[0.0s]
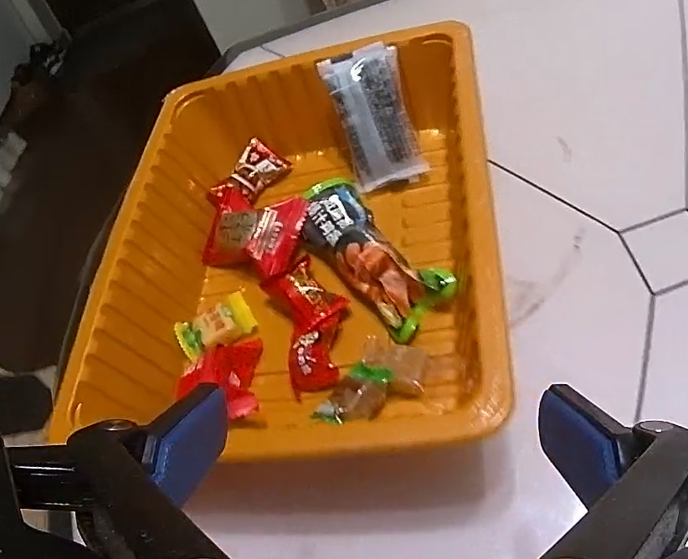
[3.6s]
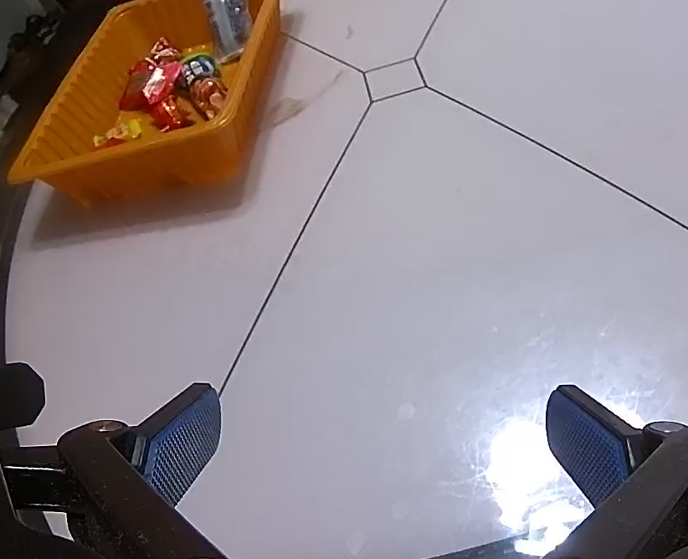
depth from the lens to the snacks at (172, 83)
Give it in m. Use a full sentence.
In camera coordinates, the snacks at (172, 83) have a depth of 0.55 metres.

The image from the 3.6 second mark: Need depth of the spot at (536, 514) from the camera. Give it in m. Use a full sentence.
The distance between the lens and the spot at (536, 514) is 0.27 metres.

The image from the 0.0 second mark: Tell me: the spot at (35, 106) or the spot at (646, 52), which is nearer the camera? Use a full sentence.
Of the spot at (35, 106) and the spot at (646, 52), the one in front from the camera's view is the spot at (646, 52).

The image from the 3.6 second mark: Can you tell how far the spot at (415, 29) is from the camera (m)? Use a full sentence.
The distance from the camera to the spot at (415, 29) is 0.53 metres.

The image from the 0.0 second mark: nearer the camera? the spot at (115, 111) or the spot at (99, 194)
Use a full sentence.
In the depth comparison of the spot at (115, 111) and the spot at (99, 194), the closer one is the spot at (99, 194).

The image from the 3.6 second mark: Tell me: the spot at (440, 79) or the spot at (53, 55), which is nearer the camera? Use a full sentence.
The spot at (440, 79) and the spot at (53, 55) differ in depth, and the closer of them is the spot at (440, 79).

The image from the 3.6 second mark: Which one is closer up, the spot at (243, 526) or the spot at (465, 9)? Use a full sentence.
In the comparison between the spot at (243, 526) and the spot at (465, 9), the closer to the camera is the spot at (243, 526).

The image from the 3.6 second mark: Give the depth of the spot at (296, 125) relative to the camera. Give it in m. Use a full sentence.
The spot at (296, 125) has a depth from the camera of 0.49 metres.

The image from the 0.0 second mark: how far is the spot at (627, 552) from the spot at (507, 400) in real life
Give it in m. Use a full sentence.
The actual distance between the spot at (507, 400) and the spot at (627, 552) is close to 0.16 metres.

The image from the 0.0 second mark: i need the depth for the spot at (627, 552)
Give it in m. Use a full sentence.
Along the camera's viewing axis, the spot at (627, 552) is 0.06 metres out.

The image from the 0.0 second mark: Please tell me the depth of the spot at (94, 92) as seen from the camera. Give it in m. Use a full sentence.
The estimated depth of the spot at (94, 92) from the camera is 2.35 metres.

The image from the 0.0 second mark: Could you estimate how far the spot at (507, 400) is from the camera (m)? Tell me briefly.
The spot at (507, 400) is at a depth of 0.21 metres.

